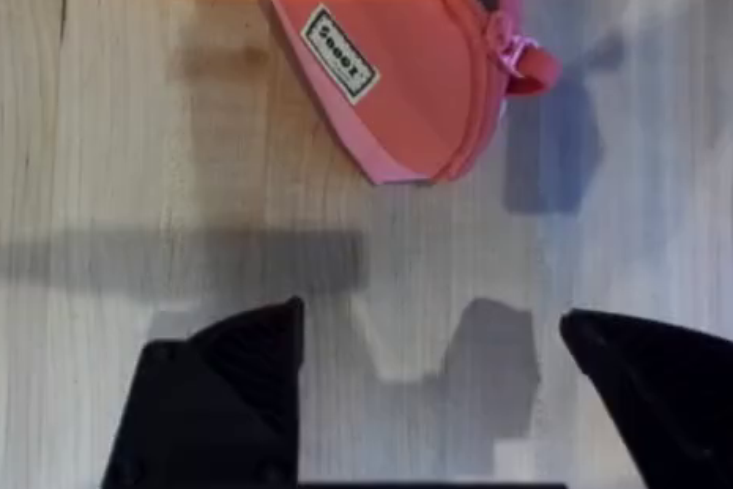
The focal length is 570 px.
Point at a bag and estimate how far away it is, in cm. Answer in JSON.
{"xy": [413, 60], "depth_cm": 21.3}
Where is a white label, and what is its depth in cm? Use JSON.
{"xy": [350, 71], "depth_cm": 23.7}
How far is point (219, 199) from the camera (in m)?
0.26
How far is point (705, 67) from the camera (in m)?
0.31
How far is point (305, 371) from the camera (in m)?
0.26
